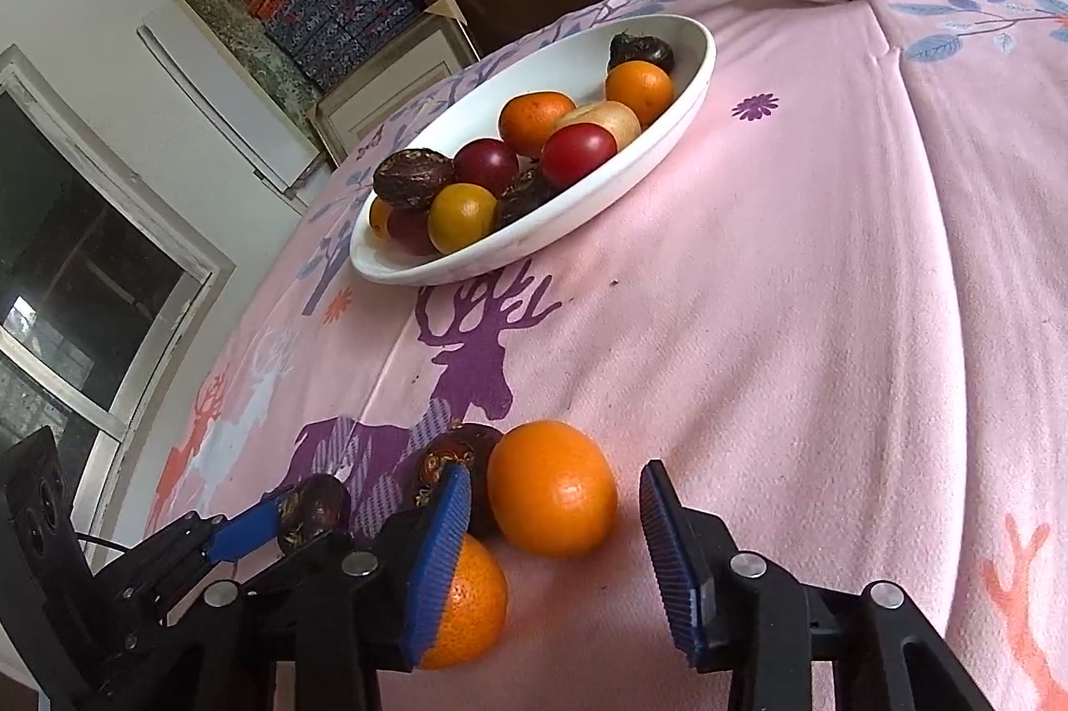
Prompt: How far away from the viewer does the pink printed cloth sit?
A. 12 cm
B. 23 cm
Response: A

Prompt: Edge to edge, how wide is the larger orange at pixel <551, 483>?
A. 9 cm
B. 5 cm
C. 3 cm
D. 7 cm
Response: C

Prompt: What's the camera's distance to the bowl?
A. 55 cm
B. 20 cm
C. 33 cm
Response: C

Prompt: How far apart, point to point, are the pink printed cloth at pixel <881, 314> and the bowl at pixel <568, 66>?
A. 31 cm
B. 20 cm
Response: A

